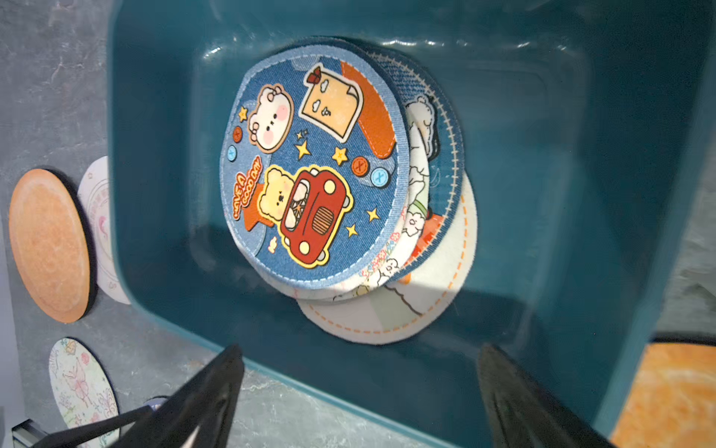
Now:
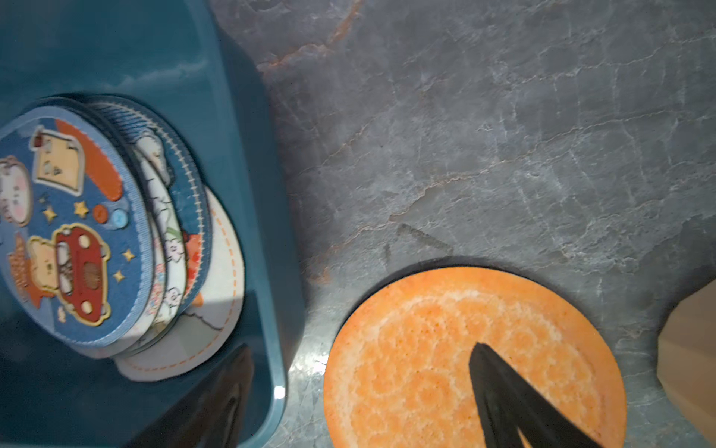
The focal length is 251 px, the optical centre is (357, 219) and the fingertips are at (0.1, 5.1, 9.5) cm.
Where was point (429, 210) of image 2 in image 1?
out of view
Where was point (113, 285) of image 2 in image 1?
[342, 237]
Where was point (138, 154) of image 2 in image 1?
[410, 118]
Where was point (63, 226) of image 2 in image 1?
[313, 165]
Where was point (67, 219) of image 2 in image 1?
[320, 160]
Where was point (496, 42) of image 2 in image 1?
out of view
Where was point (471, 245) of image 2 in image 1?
out of view
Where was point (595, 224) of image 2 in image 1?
out of view
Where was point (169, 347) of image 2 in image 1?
[362, 312]
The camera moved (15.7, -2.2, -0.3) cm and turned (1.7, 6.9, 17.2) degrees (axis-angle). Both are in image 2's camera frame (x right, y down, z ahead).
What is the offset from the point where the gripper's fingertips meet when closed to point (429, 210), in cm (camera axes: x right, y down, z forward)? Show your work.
In image 1: out of view, so can't triangulate
Depth by eye: about 17.2 cm
Right of the camera = (x - centre x) * depth / focal length = (429 - 357) * 17.2 / 251 = 4.9 cm
Down from the camera = (y - centre y) * depth / focal length = (210 - 219) * 17.2 / 251 = -0.6 cm
From the fingertips = (right, down, depth) - fingertips = (4.9, -0.6, 17.2) - (0.1, 5.1, 9.5) = (4.8, -5.7, 7.7) cm
Between the fingers? no
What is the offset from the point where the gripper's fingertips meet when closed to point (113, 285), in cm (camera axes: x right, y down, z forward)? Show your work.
In image 1: (342, 237)
Lens distortion: small
Corrected for the turn = (342, 237) rotated by (-1.7, -6.9, -17.2) degrees = (319, 253)
Shift in x = 319 - 113 = 206 px
Pixels from centre = 319 - 357 = -38 px
Depth = (focal length * move right - pixels from centre * move ahead) / shift = (251 * 15.7 - (-38) * (-0.3)) / 206 = (3940.7 - 11.4) / 206 = 3929.3 / 206 = 19.1 cm
Right of the camera: about -18.7 cm
Down from the camera: about 4.7 cm
From the fingertips = (right, down, depth) - fingertips = (-18.7, 4.7, 19.1) - (0.1, 5.1, 9.5) = (-18.8, -0.4, 9.6) cm
Between the fingers? no
